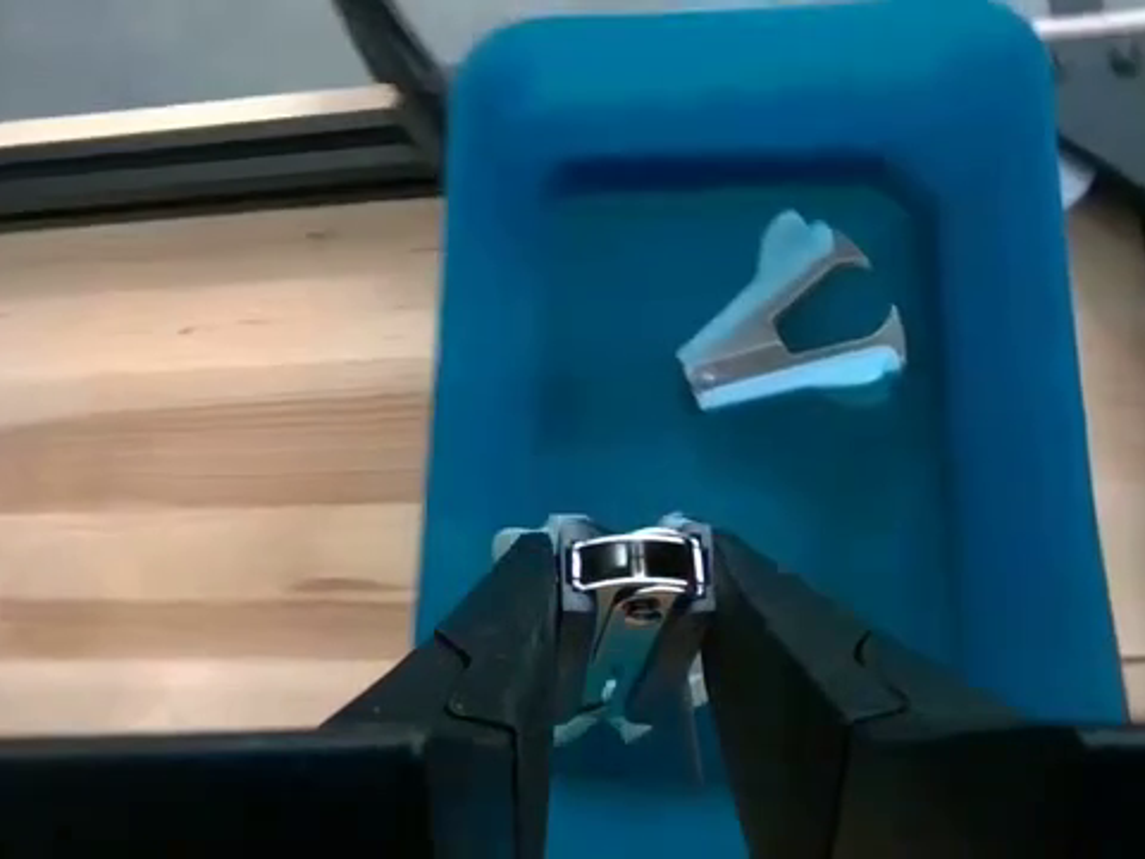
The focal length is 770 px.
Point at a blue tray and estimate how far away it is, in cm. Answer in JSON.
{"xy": [652, 130], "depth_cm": 20.4}
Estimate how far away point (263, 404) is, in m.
0.237
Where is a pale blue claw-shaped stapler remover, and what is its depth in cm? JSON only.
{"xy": [743, 366], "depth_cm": 20.4}
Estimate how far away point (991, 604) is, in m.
0.179
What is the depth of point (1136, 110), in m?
0.197
